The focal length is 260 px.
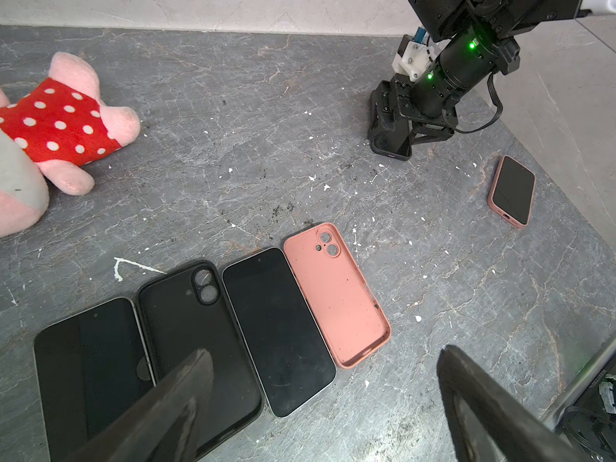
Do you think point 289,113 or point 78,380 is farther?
point 289,113

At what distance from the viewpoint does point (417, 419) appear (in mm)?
267

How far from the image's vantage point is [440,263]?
0.36 m

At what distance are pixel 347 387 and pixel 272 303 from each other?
0.364ft

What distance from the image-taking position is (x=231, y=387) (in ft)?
0.81

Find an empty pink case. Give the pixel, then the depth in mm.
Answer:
(337, 295), 306 mm

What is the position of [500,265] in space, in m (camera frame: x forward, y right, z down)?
(0.379, 0.297, 0.049)

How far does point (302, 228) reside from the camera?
33.7 centimetres

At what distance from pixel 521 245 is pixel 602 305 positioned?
0.501 ft

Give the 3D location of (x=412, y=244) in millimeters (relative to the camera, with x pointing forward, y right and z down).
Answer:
(360, 151, 18)

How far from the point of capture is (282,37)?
0.51 meters

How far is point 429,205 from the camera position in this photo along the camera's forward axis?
40.1 centimetres

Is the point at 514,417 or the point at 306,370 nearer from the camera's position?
the point at 514,417

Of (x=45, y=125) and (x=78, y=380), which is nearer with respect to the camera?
(x=78, y=380)

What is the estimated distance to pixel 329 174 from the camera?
384mm

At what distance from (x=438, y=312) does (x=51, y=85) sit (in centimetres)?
48.9

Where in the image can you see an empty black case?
[193, 339]

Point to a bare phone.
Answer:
(85, 368)

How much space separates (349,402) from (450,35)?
395 mm

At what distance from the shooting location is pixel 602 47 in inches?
17.16
